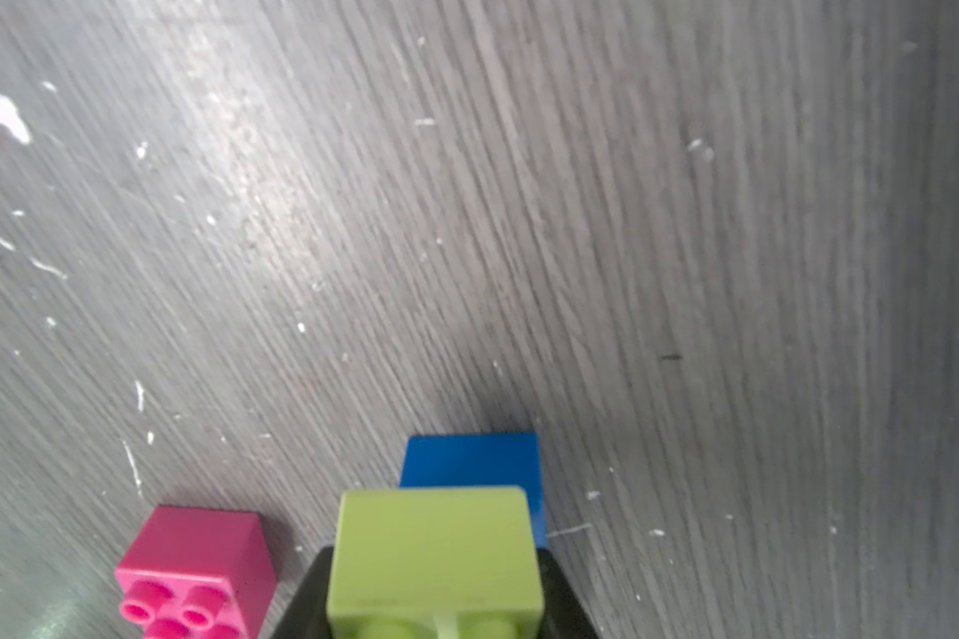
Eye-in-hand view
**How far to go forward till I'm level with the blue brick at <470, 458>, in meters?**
0.026 m.

